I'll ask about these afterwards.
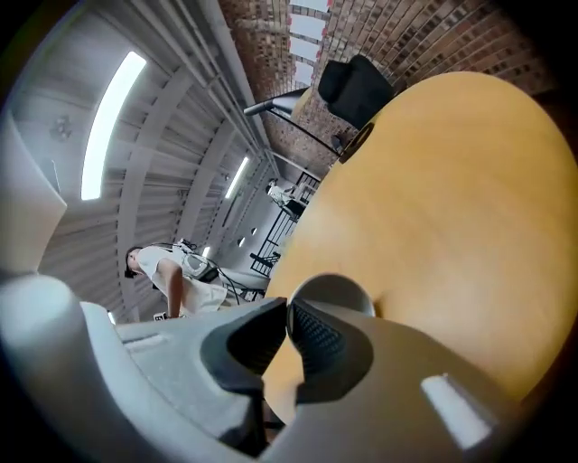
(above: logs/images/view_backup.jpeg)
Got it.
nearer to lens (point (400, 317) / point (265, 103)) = point (400, 317)
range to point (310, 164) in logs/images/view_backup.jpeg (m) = 4.11
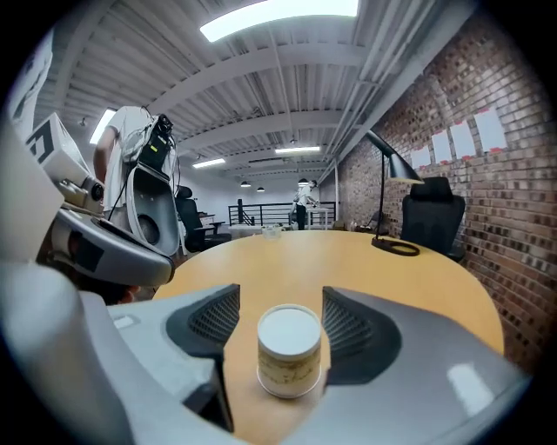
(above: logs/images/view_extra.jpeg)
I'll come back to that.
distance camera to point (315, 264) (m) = 0.39
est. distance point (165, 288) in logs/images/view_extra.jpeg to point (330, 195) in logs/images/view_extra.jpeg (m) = 5.26
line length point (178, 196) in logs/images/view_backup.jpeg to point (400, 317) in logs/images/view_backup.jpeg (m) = 3.55
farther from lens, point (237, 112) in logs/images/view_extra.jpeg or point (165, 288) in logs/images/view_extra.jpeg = point (237, 112) in logs/images/view_extra.jpeg
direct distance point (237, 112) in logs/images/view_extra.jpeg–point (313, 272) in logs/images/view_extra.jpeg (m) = 3.44
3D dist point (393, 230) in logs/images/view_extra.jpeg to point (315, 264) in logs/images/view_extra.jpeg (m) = 2.08
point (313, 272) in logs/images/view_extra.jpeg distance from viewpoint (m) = 0.35
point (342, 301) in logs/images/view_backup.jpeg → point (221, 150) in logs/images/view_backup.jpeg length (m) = 3.36
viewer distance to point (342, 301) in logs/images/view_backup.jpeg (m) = 0.12
